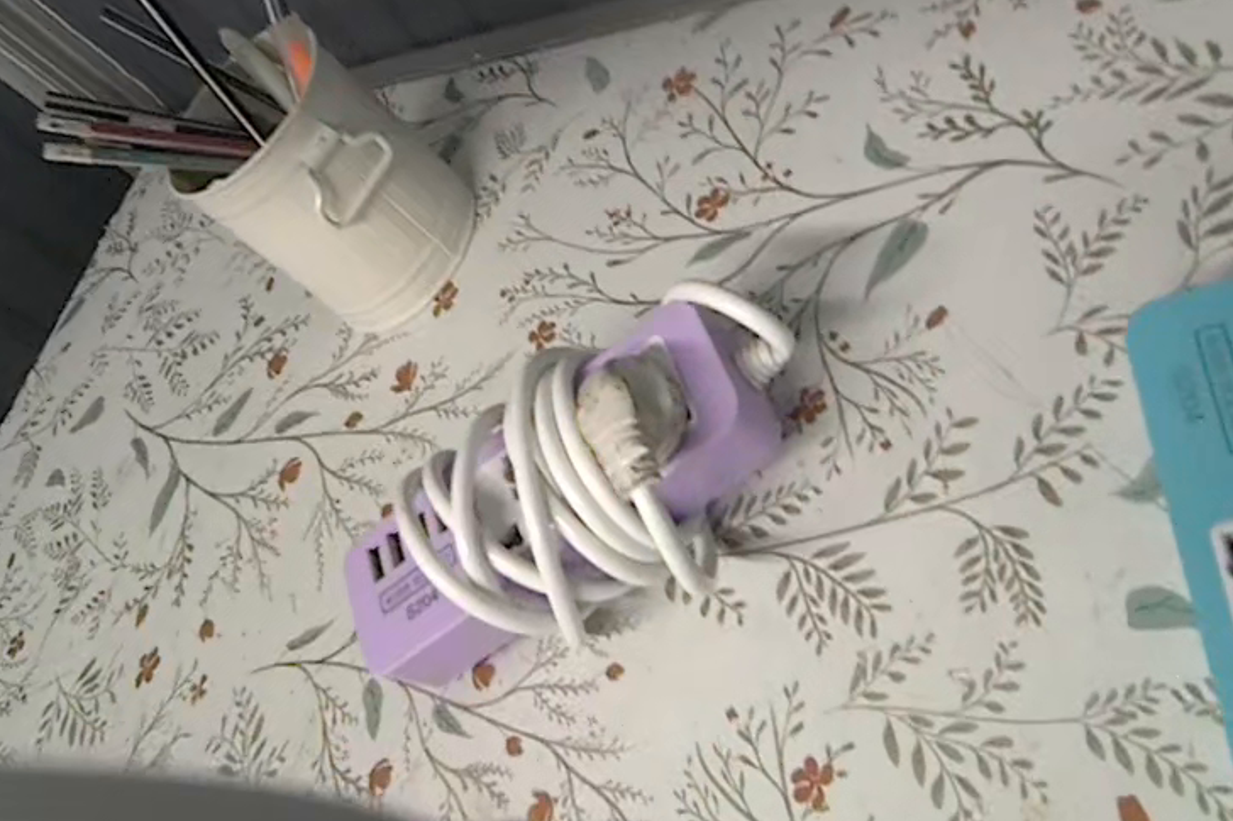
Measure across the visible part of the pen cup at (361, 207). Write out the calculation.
True size ≈ 10.7 cm
Opposite edges: (267, 135), (449, 273)
Size in the image = √((449 − 267)² + (273 − 135)²) = 228 px
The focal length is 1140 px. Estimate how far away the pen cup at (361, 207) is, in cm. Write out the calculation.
Depth = focal length × true size ÷ size in the image = 1140 × 10.7 ÷ 228 = 53.5 cm
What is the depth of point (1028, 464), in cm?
33.4
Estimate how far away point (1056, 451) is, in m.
0.331
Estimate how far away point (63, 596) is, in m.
0.611
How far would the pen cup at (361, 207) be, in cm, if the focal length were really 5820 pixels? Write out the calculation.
Depth = focal length × true size ÷ size in the image = 5820 × 10.7 ÷ 228 = 273.1 cm
